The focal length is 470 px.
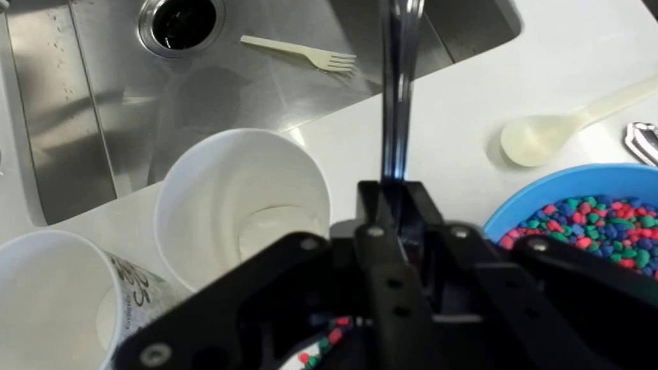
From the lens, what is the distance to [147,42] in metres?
0.59

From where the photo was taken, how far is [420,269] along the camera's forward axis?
142mm

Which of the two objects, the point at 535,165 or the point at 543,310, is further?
the point at 535,165

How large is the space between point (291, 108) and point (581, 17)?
0.988 ft

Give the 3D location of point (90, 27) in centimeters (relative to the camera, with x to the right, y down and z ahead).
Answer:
(-31.4, -20.7, 59.6)

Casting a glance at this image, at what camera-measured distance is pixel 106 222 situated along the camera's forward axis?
1.139 feet

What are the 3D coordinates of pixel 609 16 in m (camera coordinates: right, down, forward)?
(0.212, -0.128, 0.363)

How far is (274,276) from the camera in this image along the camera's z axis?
10.7 cm

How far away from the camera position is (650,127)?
1.103ft

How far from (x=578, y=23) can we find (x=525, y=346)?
0.36 metres

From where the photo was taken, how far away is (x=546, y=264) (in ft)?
0.38

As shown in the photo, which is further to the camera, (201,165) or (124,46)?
(124,46)

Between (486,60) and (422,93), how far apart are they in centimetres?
5.5

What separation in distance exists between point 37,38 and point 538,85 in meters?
0.58

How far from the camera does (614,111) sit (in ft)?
1.12

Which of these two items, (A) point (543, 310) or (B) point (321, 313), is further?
(B) point (321, 313)

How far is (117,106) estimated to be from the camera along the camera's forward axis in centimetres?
56.3
